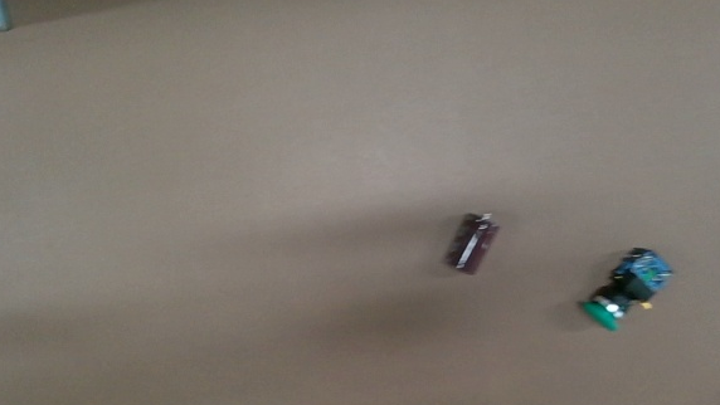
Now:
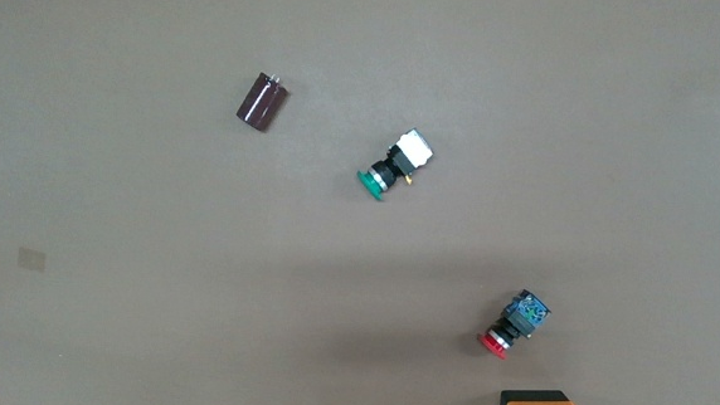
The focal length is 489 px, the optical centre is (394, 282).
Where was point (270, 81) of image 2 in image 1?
[481, 222]
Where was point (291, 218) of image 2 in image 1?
[508, 358]
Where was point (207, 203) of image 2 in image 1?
[414, 355]
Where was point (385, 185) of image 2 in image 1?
[621, 313]
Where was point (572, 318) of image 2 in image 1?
out of view
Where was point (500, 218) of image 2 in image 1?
out of view
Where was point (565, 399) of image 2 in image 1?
out of view
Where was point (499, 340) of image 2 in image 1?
out of view
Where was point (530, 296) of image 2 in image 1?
out of view
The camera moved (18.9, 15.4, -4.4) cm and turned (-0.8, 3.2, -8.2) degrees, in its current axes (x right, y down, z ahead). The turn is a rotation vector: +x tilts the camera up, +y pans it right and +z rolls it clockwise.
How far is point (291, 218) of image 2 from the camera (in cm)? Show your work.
Match in image 1: (508, 358)
Lens distortion: small
With the camera's turn undone = (508, 358) rotated by (0.8, -3.2, 8.2) degrees = (468, 364)
Parallax in x = 468 - 291 = 177 px
Pixels from centre = 468 - 394 = 74 px
Depth = (focal length * move right - pixels from centre * move ahead) / parallax = (489 * 18.9 - 74 * (-4.4)) / 177 = (9242.1 - (-325.6)) / 177 = 9567.7 / 177 = 54.1 cm
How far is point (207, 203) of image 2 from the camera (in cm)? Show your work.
Match in image 1: (414, 355)
Lens distortion: small
With the camera's turn undone = (414, 355) rotated by (0.8, -3.2, 8.2) degrees = (377, 348)
Parallax in x = 377 - 207 = 170 px
Pixels from centre = 377 - 394 = -17 px
Depth = (focal length * move right - pixels from centre * move ahead) / parallax = (489 * 18.9 - (-17) * (-4.4)) / 170 = (9242.1 - 74.8) / 170 = 9167.3 / 170 = 53.9 cm
